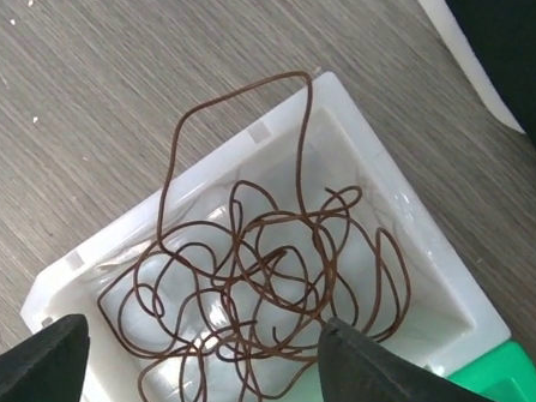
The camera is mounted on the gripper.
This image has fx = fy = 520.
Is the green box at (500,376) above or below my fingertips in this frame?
The green box at (500,376) appears below the fingertips in the frame.

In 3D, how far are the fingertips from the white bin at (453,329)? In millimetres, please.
Estimated at 109 mm.

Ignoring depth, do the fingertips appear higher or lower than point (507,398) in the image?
The fingertips are higher in the image.

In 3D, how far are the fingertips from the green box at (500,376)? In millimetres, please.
Estimated at 120 mm.

